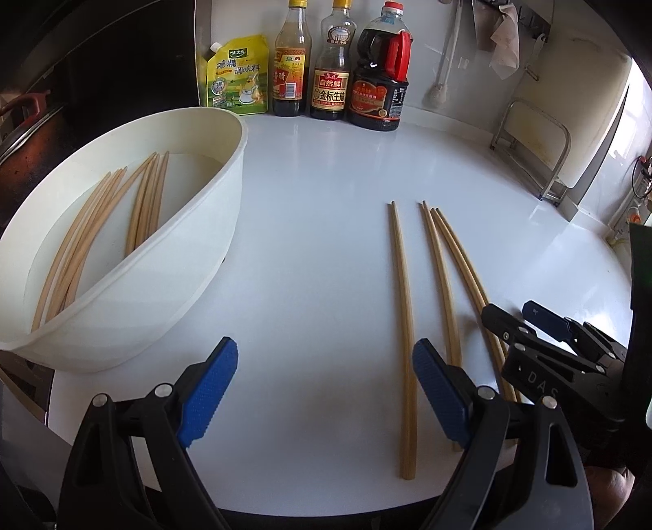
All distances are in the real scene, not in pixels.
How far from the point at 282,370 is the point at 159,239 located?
97 mm

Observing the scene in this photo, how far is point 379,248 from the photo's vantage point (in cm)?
20.4

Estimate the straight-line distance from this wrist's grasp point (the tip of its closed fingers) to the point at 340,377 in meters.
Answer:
0.028

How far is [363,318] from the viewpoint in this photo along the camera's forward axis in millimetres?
163

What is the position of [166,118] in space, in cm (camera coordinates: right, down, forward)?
(-18.3, -17.9, 20.3)

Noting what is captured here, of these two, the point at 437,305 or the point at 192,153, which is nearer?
the point at 437,305

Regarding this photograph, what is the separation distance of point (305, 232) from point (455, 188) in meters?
0.225

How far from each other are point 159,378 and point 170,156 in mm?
246

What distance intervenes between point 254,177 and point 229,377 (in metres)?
0.220

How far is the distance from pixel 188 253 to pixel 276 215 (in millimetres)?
118

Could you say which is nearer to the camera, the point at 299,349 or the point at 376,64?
the point at 299,349

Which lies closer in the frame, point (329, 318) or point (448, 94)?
point (329, 318)

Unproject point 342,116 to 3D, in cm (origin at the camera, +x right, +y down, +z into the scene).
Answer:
(3.3, -29.4, 40.0)

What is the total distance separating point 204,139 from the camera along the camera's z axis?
0.217 m

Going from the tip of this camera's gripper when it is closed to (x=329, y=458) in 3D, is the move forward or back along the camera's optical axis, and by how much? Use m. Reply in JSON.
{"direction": "back", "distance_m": 0.023}

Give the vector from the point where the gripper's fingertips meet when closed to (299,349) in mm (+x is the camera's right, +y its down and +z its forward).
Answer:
(-15, 11, 15)

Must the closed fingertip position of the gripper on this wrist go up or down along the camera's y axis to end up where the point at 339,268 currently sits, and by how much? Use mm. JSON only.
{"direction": "up", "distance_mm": 38}

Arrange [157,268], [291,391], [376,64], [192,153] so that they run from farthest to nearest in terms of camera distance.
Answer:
[376,64], [192,153], [291,391], [157,268]

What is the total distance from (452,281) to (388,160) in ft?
0.664

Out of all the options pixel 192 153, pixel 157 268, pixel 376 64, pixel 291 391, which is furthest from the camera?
pixel 376 64

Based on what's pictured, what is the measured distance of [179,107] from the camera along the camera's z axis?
33.2cm

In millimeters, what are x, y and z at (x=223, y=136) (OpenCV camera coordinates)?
(-97, -131, 198)

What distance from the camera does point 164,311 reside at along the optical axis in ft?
0.369

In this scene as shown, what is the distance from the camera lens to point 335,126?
14.75 inches

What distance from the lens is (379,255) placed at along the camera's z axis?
0.199 meters

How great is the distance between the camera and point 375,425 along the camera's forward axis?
121 millimetres

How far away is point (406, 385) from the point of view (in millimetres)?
137
